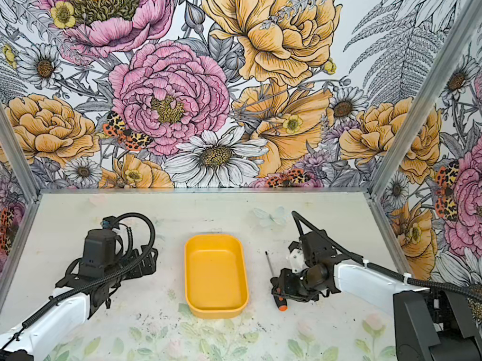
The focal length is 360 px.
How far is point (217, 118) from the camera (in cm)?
106.7
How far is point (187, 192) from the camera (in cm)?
128.0
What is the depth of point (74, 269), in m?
0.700
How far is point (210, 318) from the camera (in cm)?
94.0
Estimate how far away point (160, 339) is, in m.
0.908
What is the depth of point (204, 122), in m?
1.076
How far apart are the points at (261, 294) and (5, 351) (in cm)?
68.5
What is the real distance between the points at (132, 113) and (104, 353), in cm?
66.3
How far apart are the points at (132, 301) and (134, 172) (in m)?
0.458
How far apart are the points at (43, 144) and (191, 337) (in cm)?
74.4
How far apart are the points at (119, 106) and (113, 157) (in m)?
0.193
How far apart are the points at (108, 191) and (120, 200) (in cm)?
9.2
